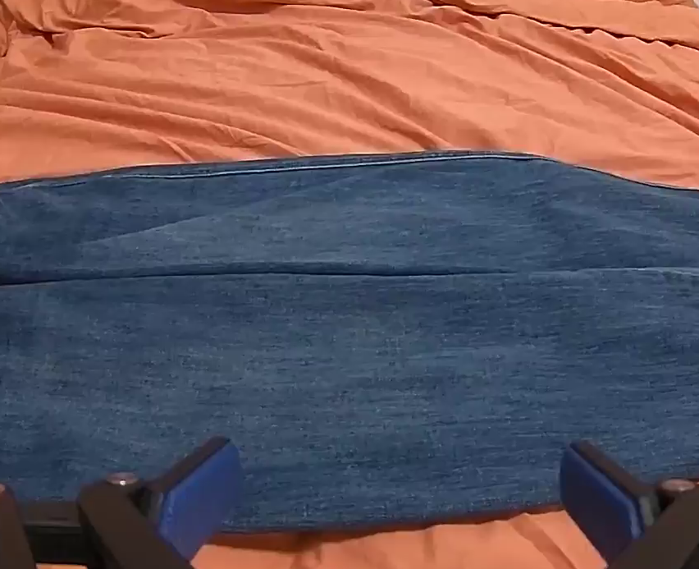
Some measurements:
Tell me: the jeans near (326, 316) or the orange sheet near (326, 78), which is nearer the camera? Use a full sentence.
Between the jeans near (326, 316) and the orange sheet near (326, 78), the lens is nearest to the jeans.
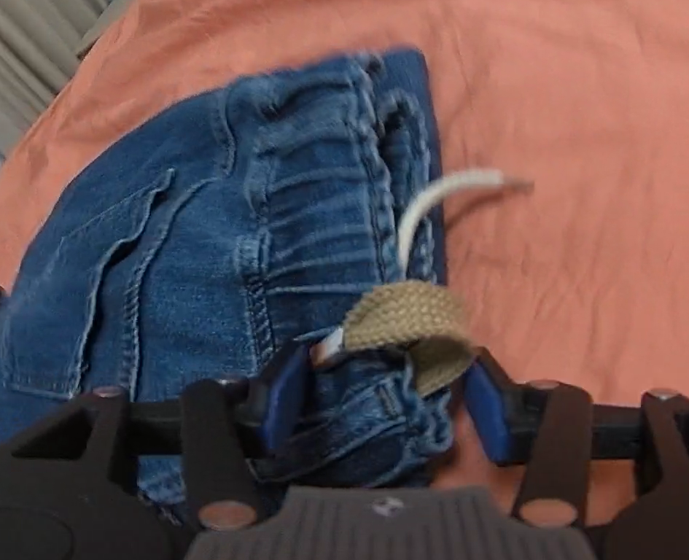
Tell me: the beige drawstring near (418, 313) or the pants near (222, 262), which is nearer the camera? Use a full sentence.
Between the beige drawstring near (418, 313) and the pants near (222, 262), the lens is nearest to the beige drawstring.
